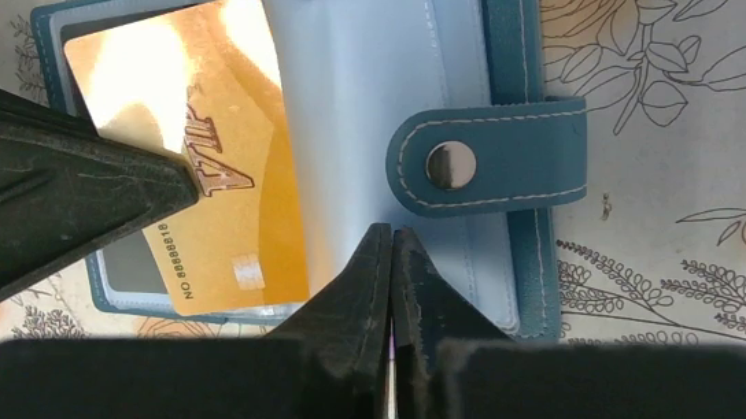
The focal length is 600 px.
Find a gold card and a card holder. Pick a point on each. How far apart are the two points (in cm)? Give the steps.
Gold card: pixel (178, 80), depth ≈ 15.7 cm
Card holder: pixel (401, 10), depth ≈ 14.0 cm
Offset in the image plane ≈ 6.0 cm
Depth offset = 15.7 - 14.0 = 1.7 cm
Total distance = √(offset in the image plane² + depth offset²) = √(6.0² + 1.7²) = 6.2 cm
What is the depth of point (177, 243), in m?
0.17
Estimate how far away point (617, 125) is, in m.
0.13
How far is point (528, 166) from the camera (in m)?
0.14
